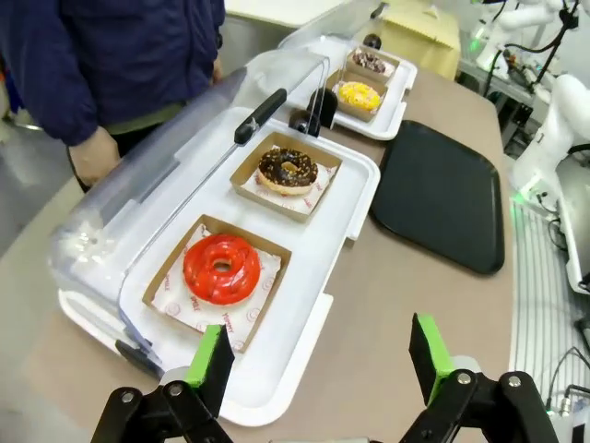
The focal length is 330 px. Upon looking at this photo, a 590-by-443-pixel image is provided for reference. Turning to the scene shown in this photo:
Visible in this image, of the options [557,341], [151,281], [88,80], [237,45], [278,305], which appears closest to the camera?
[151,281]

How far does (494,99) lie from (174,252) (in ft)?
7.245

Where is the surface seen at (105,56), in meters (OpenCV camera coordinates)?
(-0.308, -0.276, 0.433)

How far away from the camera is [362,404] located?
34.3cm

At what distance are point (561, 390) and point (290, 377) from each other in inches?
25.17

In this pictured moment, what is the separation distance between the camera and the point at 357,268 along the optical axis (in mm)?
458

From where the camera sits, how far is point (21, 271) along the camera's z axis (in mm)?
1237

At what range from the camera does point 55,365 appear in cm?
30.6

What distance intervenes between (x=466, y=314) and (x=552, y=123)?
694mm

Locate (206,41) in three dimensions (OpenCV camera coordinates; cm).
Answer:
(-17.1, -36.0, 56.6)

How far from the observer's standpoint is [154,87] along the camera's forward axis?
0.533m

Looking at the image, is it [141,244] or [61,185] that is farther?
[61,185]

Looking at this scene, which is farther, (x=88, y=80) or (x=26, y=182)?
(x=26, y=182)

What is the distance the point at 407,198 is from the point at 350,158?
121 millimetres

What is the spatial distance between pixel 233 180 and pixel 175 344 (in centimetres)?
24.9

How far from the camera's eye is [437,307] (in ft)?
1.433

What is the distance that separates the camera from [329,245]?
18.35 inches

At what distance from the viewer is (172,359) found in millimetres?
331

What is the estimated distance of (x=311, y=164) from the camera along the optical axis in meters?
0.527

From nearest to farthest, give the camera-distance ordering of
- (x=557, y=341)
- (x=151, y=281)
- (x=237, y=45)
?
(x=151, y=281) < (x=557, y=341) < (x=237, y=45)

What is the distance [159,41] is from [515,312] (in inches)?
35.14

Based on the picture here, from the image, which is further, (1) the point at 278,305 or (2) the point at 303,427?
(1) the point at 278,305

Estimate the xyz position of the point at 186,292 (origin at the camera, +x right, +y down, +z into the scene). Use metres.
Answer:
(-0.131, 0.079, 0.386)
